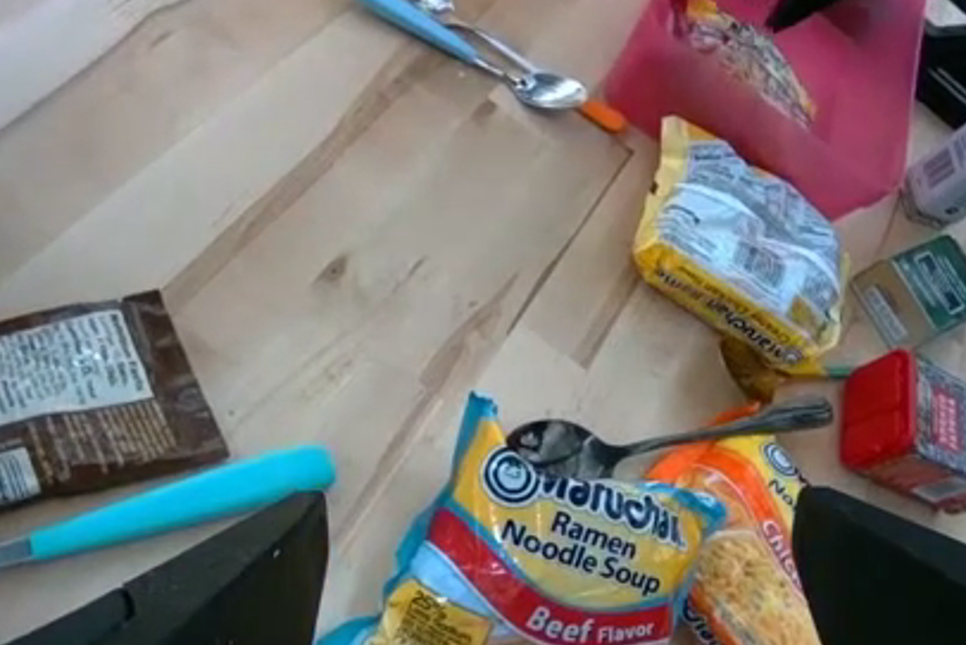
To reach the brown packet at pixel (41,405), the beef ramen packet at pixel (517,636) would have to move horizontally in the image, toward the left.
Toward the brown packet at pixel (41,405), the beef ramen packet at pixel (517,636) must move in the image in this vertical direction: up.
